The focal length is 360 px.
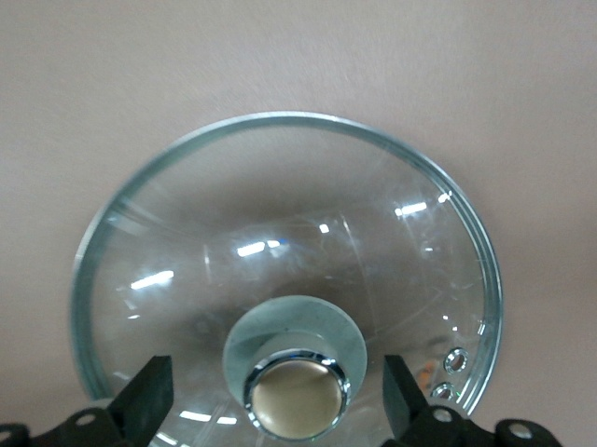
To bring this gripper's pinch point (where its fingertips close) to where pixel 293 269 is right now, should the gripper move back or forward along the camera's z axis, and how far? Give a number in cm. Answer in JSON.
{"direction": "forward", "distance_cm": 3.4}

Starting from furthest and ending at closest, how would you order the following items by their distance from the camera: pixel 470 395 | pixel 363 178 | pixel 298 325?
pixel 470 395, pixel 363 178, pixel 298 325

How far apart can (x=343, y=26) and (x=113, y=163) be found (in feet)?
0.439

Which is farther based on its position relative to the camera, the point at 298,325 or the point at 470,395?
the point at 470,395

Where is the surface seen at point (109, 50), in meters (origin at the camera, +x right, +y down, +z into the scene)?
(-0.092, -0.085, 0.172)

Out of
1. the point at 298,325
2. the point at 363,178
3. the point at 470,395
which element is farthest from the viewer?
the point at 470,395

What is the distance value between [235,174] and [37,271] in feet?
0.391

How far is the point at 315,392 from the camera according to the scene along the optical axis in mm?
145

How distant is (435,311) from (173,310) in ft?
0.485

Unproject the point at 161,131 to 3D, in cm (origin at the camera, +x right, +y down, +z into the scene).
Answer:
(-7.0, -4.8, 18.1)

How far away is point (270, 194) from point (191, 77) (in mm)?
69

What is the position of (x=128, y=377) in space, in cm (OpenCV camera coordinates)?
(-10.0, 8.7, 20.7)

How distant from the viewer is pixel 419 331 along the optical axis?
209 mm

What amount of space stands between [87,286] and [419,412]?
176 millimetres

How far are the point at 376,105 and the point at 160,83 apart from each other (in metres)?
0.108

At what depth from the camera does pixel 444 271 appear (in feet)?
0.665

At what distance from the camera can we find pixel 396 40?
17.8cm

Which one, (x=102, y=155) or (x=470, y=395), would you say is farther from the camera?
(x=470, y=395)

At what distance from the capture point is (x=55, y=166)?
182mm

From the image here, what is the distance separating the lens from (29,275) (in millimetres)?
193

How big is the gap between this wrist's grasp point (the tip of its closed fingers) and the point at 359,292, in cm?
6.3

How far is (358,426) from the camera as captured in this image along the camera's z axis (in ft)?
0.723

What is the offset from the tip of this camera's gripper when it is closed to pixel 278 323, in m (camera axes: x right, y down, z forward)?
(0.000, -0.018, 0.001)

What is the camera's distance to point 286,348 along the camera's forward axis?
147 mm

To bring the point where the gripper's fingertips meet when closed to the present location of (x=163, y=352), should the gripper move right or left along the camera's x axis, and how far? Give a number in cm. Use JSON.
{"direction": "left", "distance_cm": 6.8}

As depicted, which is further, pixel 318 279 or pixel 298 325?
pixel 318 279

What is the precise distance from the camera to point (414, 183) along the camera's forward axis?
192 mm
